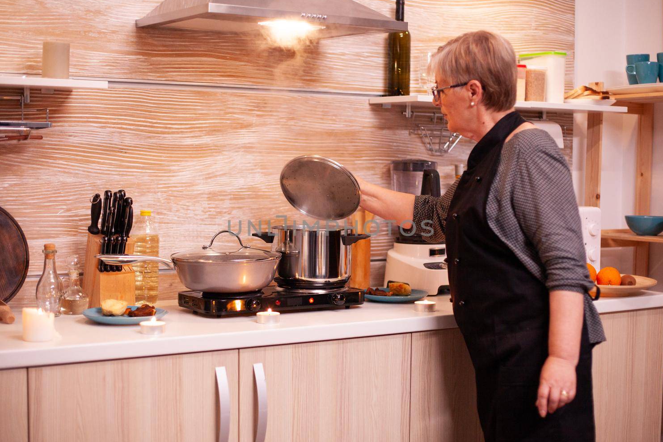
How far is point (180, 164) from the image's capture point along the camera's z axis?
85.6 inches

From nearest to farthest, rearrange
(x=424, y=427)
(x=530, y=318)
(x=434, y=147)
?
(x=530, y=318), (x=424, y=427), (x=434, y=147)

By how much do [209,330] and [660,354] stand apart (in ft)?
5.15

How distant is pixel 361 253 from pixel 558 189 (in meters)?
0.87

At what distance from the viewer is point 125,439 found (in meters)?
1.59

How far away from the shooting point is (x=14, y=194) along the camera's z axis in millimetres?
1962

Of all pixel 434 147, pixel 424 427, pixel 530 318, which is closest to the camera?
pixel 530 318

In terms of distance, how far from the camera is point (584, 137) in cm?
289

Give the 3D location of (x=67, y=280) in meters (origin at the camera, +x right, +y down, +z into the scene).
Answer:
(-0.77, 0.17, 1.99)

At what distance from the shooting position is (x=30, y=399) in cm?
151

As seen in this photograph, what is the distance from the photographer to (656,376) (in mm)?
2348

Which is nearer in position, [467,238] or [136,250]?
[467,238]

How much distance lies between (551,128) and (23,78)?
189 cm

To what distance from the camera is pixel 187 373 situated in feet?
5.41

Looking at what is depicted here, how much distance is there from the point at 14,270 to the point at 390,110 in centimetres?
136

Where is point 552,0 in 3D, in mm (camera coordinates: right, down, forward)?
(893, -889, 2789)

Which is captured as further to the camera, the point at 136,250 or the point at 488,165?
the point at 136,250

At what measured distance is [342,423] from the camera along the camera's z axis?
6.04ft

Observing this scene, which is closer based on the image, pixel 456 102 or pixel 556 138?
pixel 456 102

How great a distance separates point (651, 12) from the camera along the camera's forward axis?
2.94m

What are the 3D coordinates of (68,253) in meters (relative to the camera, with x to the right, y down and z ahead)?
(-0.78, 0.10, 2.04)

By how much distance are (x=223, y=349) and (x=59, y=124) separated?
859mm

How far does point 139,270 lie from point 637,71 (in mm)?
1981
